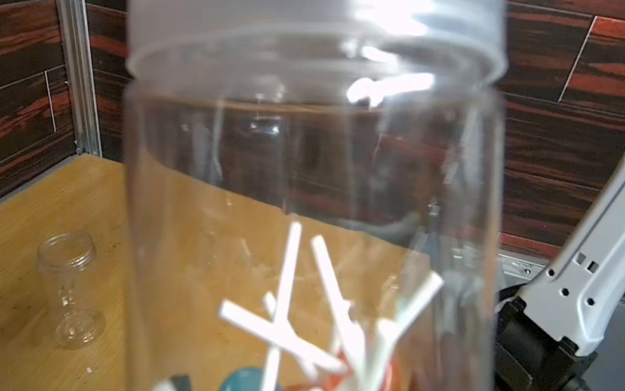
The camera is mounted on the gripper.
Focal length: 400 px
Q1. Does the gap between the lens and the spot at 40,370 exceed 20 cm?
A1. Yes

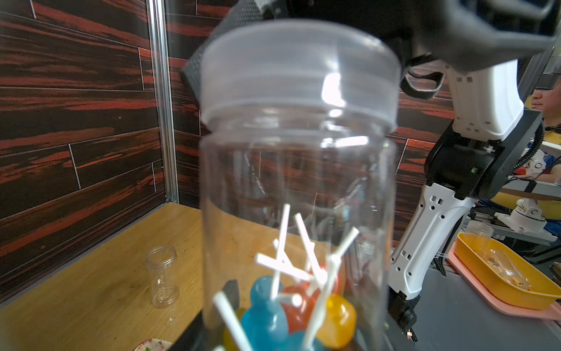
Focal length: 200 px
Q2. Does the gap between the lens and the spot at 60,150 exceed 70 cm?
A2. No

